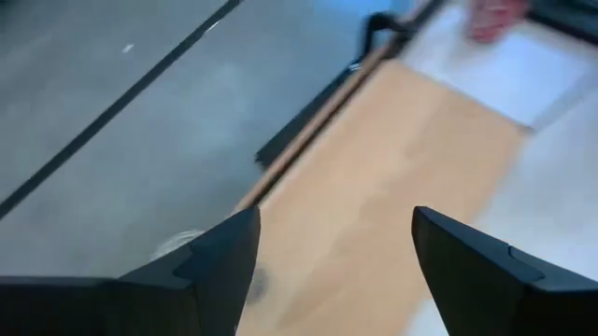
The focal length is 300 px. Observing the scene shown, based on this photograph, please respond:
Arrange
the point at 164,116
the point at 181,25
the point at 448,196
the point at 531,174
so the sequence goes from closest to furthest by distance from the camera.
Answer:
the point at 448,196
the point at 531,174
the point at 164,116
the point at 181,25

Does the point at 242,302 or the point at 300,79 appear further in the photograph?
the point at 300,79

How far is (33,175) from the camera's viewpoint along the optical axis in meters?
1.382

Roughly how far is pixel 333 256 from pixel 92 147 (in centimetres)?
150.7

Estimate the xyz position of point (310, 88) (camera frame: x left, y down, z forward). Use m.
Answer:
(-0.043, -0.392, 1.439)

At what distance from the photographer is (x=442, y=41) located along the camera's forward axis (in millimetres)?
470

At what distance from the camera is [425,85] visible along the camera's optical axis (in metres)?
0.389

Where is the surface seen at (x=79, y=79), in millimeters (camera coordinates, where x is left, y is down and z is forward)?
(1169, -479, 1577)

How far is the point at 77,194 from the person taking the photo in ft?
4.343

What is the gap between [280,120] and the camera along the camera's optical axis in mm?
1382

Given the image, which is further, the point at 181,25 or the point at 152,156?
the point at 181,25

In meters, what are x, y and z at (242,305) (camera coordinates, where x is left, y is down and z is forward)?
(0.018, 0.041, 0.092)

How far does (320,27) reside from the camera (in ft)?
5.194

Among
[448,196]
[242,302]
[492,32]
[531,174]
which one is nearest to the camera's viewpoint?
[242,302]

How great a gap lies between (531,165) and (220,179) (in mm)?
1115

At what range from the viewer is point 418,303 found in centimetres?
29.6

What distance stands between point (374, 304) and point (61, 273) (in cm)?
139.4

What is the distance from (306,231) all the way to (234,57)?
55.98 inches

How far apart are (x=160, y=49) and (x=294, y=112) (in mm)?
850

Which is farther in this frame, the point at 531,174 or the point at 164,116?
the point at 164,116

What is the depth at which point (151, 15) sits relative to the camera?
1.719 meters

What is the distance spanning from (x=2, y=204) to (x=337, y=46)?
1.720 metres

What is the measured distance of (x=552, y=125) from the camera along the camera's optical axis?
0.403 m
